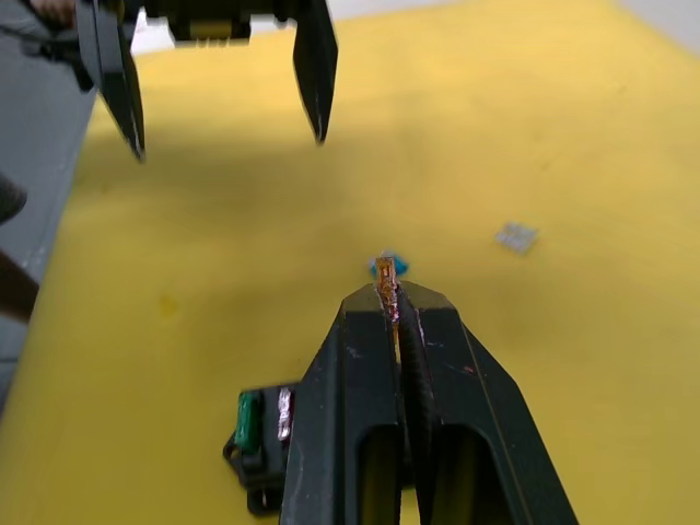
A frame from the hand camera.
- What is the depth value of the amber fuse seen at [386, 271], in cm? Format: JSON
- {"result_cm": 11.3}
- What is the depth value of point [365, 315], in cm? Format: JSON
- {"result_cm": 7.4}
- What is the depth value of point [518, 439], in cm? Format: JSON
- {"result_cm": 6.0}
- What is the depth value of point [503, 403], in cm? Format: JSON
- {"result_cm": 6.3}
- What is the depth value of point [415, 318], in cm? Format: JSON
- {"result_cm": 7.5}
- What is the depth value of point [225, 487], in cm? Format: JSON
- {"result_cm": 17.5}
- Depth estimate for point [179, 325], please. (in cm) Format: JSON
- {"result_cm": 22.2}
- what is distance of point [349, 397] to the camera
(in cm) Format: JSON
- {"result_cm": 6.1}
